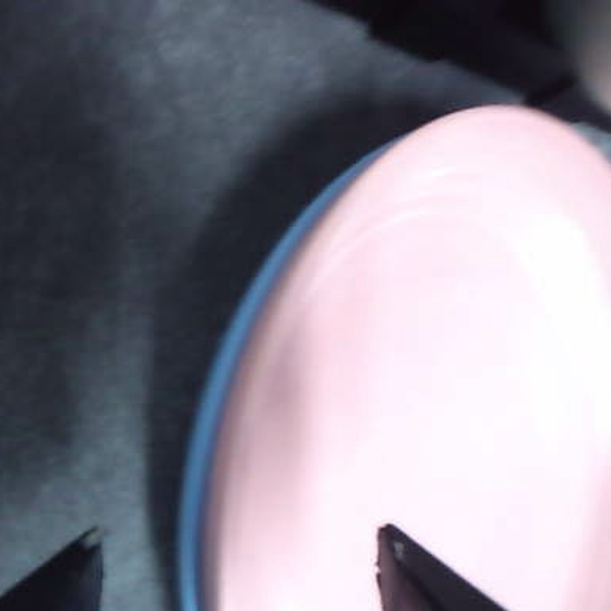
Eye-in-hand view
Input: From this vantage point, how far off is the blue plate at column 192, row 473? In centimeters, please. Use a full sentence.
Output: The depth of the blue plate at column 192, row 473 is 13.7 centimeters.
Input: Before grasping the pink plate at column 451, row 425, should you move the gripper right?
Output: Yes
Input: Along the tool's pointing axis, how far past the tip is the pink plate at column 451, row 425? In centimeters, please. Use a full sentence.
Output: The along-axis distance from the fingertips to the pink plate at column 451, row 425 works out to 8.7 centimeters.
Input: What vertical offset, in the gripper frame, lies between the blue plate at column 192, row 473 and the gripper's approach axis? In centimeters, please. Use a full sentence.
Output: In the wrist camera image, the vertical offset of the blue plate at column 192, row 473 from the gripper's pointing line is 0.6 centimeters up.
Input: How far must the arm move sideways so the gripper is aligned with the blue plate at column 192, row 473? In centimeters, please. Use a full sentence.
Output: To line the gripper up with the blue plate at column 192, row 473, it needs to move 1.0 centimeters to the left.
